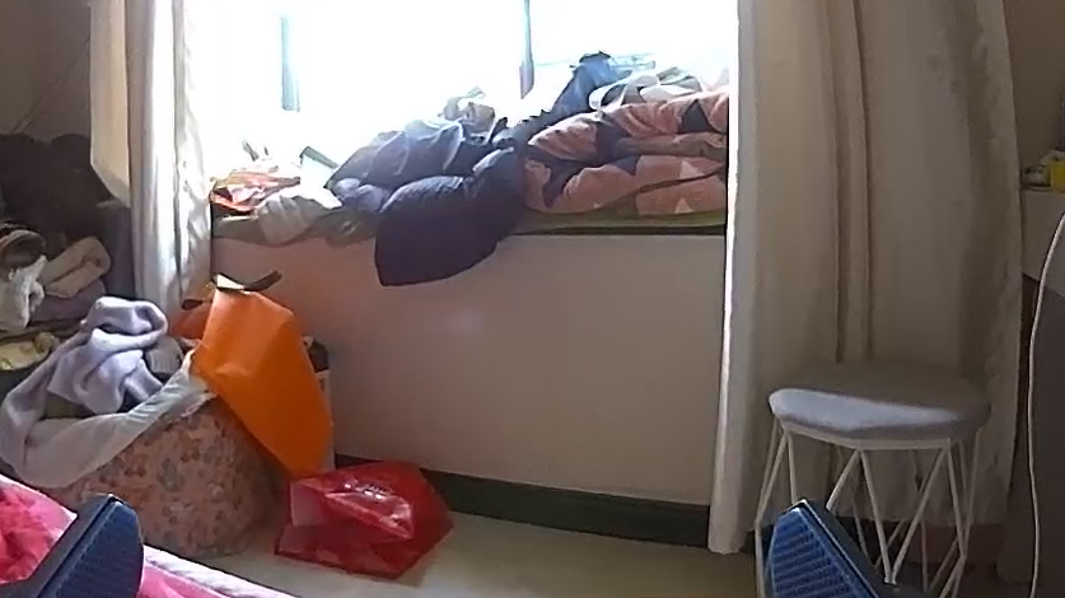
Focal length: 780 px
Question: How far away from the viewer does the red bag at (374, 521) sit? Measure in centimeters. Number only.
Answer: 154.6

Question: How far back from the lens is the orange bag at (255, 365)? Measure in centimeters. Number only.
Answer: 163.9

